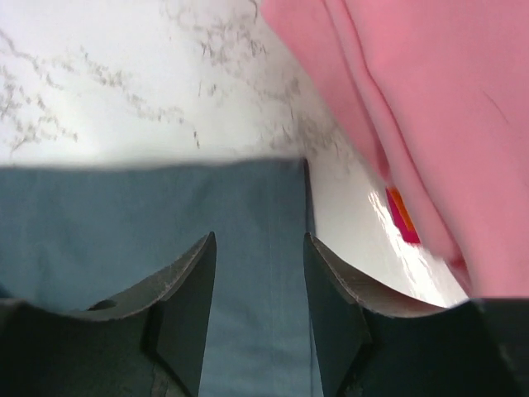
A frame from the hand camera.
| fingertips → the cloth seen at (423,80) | 9.2 centimeters |
